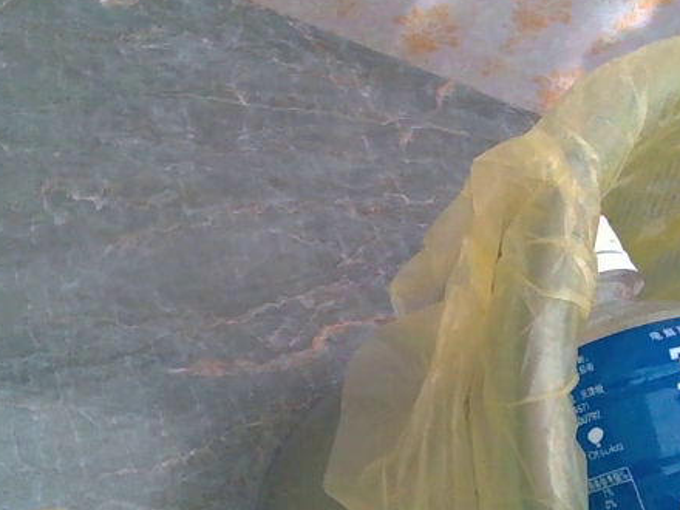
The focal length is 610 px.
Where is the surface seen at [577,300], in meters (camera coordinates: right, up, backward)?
(0.045, -0.009, -0.112)

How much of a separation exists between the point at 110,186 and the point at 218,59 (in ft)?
0.460

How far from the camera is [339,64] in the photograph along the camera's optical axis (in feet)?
1.702

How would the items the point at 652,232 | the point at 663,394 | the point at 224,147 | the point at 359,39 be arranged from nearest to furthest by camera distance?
1. the point at 663,394
2. the point at 652,232
3. the point at 224,147
4. the point at 359,39

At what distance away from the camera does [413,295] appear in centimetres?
15.1

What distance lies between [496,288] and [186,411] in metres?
0.272

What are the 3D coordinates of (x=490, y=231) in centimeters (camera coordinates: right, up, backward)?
(3.2, 0.5, -12.7)

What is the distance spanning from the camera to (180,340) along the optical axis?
367mm

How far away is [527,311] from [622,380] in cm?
3.3

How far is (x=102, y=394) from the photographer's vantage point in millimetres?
337

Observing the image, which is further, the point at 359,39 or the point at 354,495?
the point at 359,39

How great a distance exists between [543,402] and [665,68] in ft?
0.338

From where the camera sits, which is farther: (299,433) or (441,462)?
(299,433)

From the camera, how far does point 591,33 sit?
1.685 ft

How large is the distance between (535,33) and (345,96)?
6.71 inches

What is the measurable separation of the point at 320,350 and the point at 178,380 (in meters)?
0.094

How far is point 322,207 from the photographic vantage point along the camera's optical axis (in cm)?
44.9

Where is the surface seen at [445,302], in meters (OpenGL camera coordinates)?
(0.024, -0.011, -0.134)

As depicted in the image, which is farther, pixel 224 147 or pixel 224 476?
pixel 224 147

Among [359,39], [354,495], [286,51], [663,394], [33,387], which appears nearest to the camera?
[663,394]

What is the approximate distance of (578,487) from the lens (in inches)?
3.83

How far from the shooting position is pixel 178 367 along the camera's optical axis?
35.9 centimetres

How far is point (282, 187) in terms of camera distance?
44.3cm
